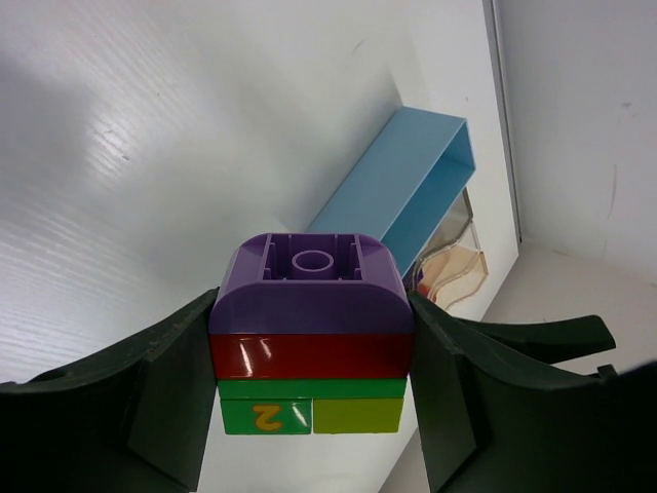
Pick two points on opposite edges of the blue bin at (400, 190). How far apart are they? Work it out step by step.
Actual size ≈ 10.1 cm
Edges: (360, 157), (444, 216)
Apparent size = √((444 - 360)² + (216 - 157)²) = 103 px
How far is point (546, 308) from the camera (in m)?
0.93
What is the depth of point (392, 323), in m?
0.12
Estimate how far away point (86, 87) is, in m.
0.20
